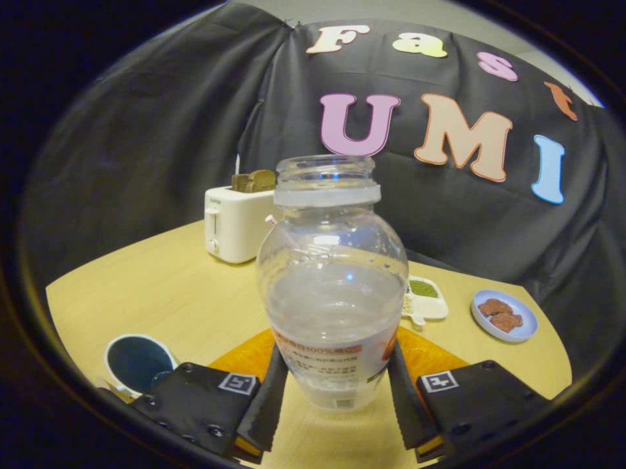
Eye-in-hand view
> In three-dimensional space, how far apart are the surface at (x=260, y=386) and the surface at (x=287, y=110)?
1038 millimeters
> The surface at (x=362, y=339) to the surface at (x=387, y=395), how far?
204 millimeters
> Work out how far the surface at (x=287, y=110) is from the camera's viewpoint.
811 millimeters
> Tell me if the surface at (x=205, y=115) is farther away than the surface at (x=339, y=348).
yes
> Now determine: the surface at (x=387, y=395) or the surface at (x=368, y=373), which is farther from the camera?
the surface at (x=387, y=395)
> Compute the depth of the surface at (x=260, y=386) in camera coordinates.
67 millimeters
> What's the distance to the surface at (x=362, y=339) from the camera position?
71 millimeters
